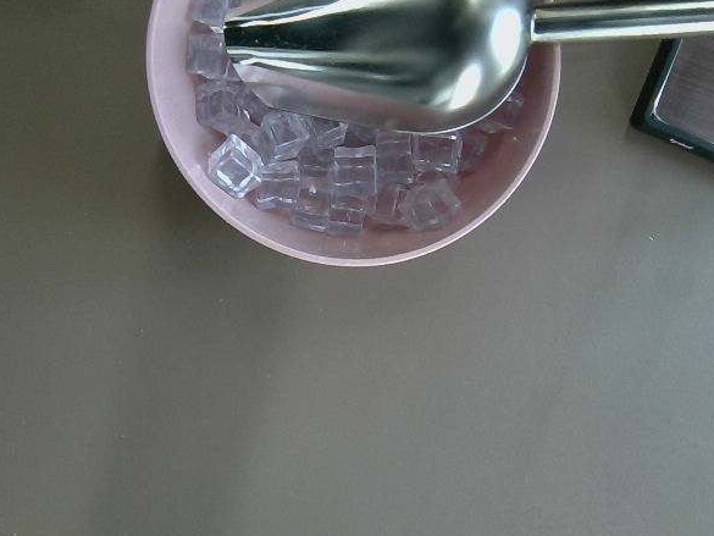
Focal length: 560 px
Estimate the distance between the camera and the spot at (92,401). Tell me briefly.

Somewhere near 371 millimetres.

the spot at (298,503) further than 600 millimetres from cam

No.

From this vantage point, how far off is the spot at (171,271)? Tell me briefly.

Roughly 370 millimetres from the viewpoint.

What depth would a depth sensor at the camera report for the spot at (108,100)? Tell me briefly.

It's 365 millimetres away.

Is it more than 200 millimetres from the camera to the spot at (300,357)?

Yes.

